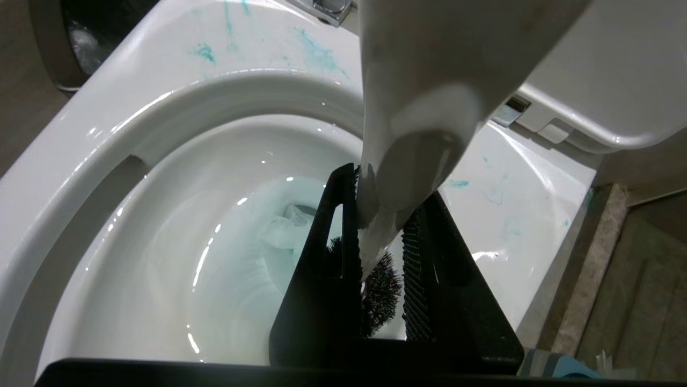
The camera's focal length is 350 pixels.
> distance from camera to the spot at pixel (340,113), in centimetres?
Around 32.7 cm
> How far off is the spot at pixel (622,130) from whoever took this picture, in centimetres?
Around 24.9 cm
> How far back from the lens is the spot at pixel (92,227), in centimetres?
Around 28.5 cm
> Say the depth of the spot at pixel (82,239). Answer in centimetres.
Around 28.1 cm
